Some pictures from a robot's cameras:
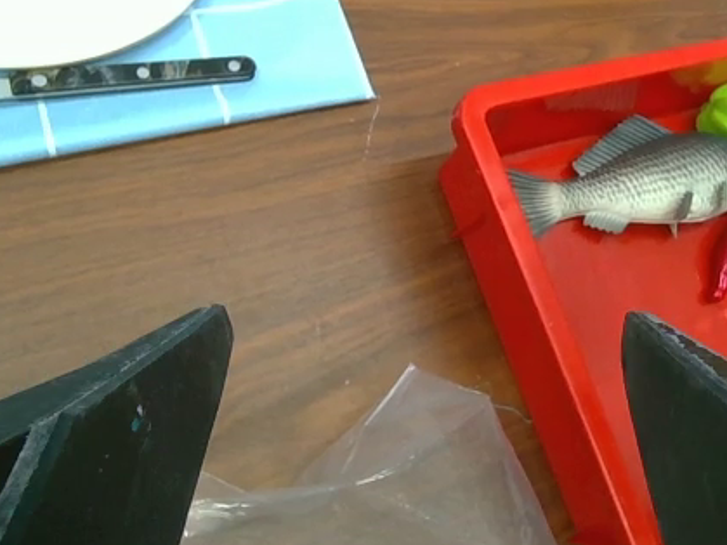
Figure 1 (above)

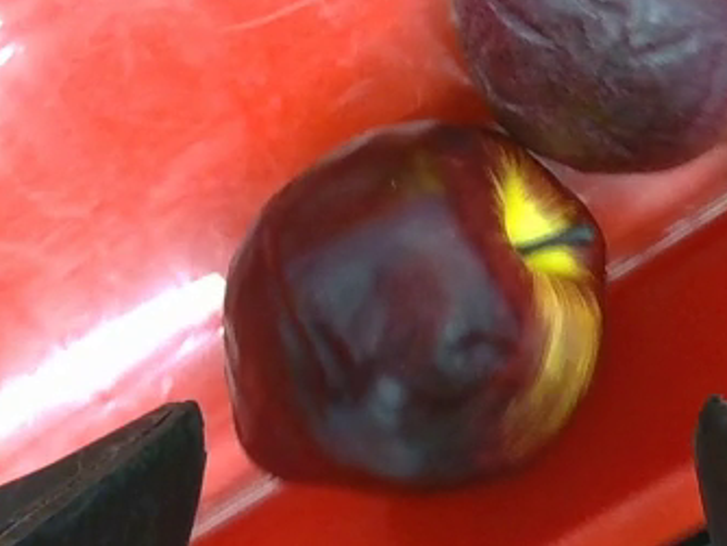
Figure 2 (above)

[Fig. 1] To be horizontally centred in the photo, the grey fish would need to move left.
